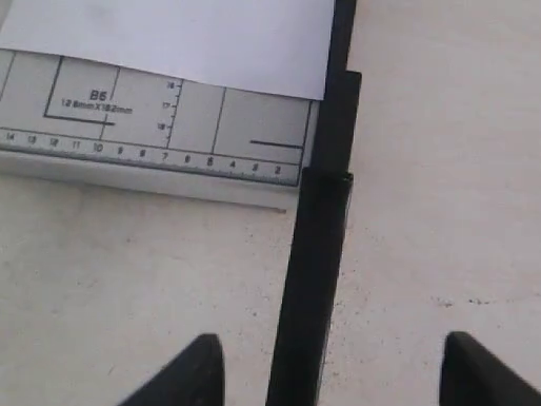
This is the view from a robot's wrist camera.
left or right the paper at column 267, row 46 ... Left
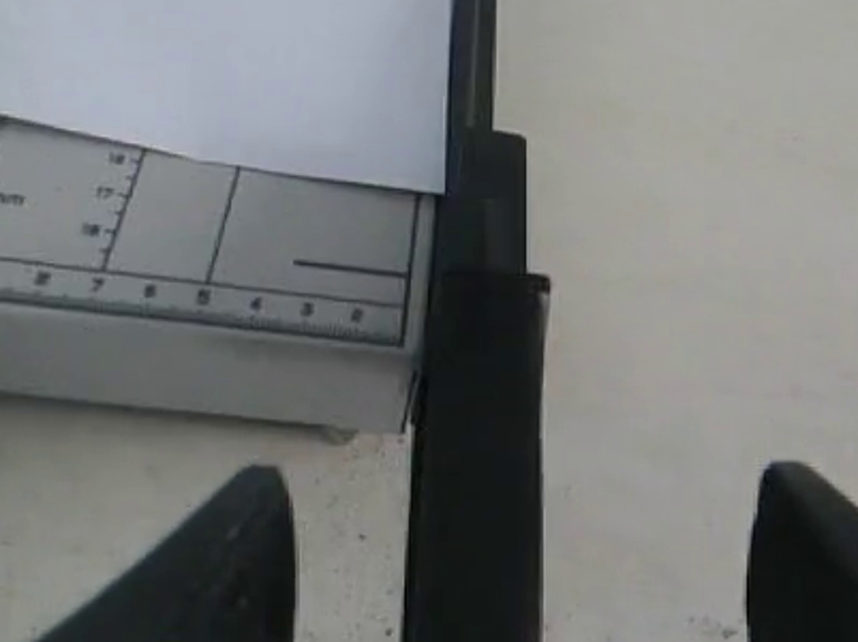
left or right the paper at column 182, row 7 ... Left
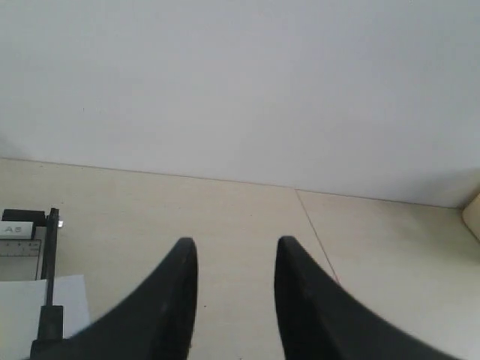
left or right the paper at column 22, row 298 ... Left
